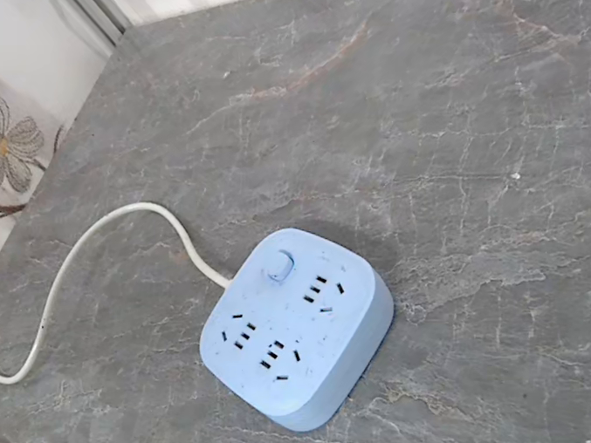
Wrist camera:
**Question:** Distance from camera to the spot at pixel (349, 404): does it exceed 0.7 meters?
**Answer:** no

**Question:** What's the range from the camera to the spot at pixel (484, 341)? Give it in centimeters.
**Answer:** about 30.3 centimeters

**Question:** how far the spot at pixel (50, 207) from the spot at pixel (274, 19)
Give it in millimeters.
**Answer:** about 289 millimeters

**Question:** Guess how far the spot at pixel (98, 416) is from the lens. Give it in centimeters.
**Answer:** about 40.9 centimeters

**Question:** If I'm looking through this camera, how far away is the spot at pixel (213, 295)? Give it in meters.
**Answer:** about 0.418 meters

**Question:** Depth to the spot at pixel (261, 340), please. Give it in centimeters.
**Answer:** about 33.3 centimeters

